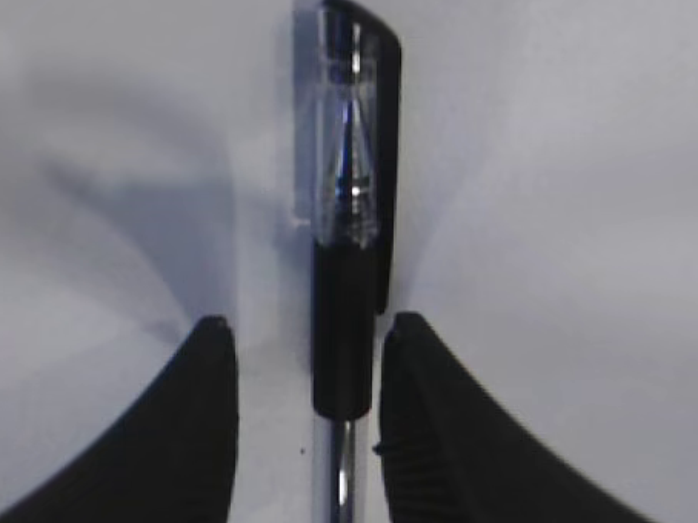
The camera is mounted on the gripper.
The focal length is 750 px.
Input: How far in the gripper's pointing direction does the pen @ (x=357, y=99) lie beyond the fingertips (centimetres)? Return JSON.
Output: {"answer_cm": 0.8}
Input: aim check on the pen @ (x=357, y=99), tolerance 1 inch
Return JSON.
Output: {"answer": false}
